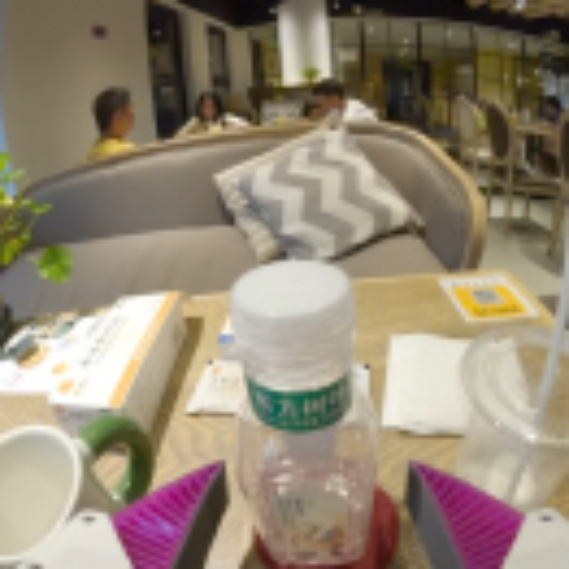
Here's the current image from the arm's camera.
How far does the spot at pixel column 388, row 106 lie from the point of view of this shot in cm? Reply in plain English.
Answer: Close to 530 cm.
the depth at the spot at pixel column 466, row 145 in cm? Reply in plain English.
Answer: The depth is 315 cm.
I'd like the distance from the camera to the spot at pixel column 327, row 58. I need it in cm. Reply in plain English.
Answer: Roughly 419 cm from the viewpoint.
